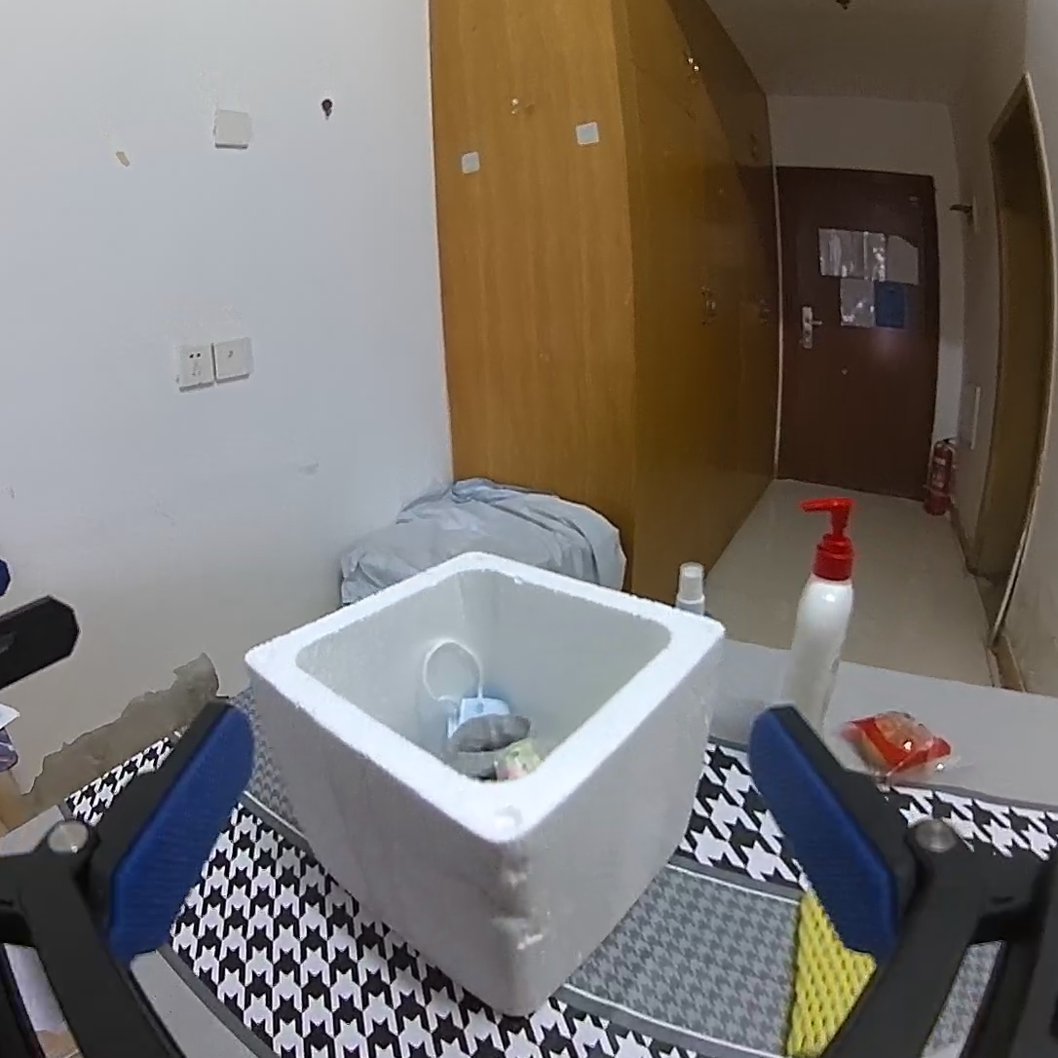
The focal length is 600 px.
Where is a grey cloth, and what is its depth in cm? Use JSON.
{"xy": [555, 535], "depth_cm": 145.9}
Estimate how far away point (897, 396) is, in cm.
301.5
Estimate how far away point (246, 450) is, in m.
1.220
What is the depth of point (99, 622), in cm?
97.7
